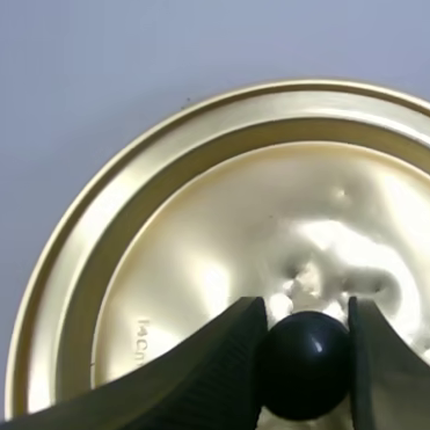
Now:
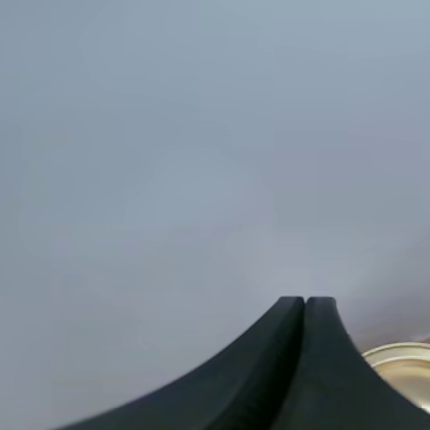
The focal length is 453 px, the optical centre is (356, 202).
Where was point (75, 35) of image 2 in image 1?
out of view
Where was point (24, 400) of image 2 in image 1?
out of view
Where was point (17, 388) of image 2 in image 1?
out of view
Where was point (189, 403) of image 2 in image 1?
on the gripper
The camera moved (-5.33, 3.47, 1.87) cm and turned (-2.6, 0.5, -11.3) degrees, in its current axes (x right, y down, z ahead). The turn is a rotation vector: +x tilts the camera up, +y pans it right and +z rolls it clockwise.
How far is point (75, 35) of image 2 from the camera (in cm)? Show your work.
Same point in image 1: out of view, so can't triangulate
Depth ≈ 14.8 cm
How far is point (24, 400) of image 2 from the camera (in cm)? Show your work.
Same point in image 1: out of view, so can't triangulate
Depth ≈ 28.6 cm
